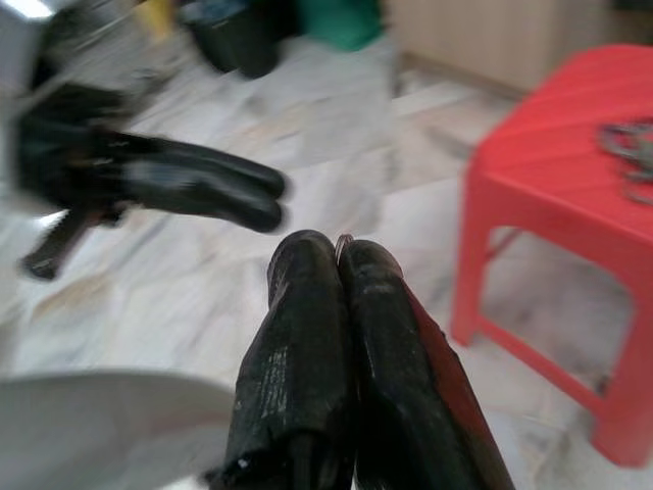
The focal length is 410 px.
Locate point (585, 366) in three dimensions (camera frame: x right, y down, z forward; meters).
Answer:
(0.469, 0.232, 0.731)

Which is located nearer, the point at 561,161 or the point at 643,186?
the point at 643,186

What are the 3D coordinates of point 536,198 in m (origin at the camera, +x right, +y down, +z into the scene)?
(0.215, -0.039, 0.413)

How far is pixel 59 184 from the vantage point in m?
0.183

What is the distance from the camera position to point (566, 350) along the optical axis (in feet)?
2.486

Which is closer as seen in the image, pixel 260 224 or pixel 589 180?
pixel 260 224

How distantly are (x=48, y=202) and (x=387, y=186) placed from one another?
999 millimetres

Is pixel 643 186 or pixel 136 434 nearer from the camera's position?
pixel 136 434

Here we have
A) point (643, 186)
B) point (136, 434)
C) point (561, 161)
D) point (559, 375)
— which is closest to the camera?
point (136, 434)

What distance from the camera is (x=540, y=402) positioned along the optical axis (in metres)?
0.707

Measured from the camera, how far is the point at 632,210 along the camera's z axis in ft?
1.193

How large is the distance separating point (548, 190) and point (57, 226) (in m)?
0.412

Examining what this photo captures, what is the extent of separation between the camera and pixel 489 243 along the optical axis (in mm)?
540

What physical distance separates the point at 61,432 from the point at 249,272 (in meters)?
0.880

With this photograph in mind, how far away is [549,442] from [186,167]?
2.384 feet

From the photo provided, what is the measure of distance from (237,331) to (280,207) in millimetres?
846

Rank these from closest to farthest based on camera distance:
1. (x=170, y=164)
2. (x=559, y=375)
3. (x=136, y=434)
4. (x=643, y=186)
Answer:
(x=170, y=164) → (x=136, y=434) → (x=643, y=186) → (x=559, y=375)

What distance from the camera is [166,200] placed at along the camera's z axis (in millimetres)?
187

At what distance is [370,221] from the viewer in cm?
107.4

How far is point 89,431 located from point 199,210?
16.2 cm

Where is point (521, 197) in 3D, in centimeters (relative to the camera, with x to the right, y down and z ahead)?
(20.6, -4.1, 42.6)

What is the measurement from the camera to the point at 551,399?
27.76 inches

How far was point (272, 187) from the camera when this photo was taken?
0.212m
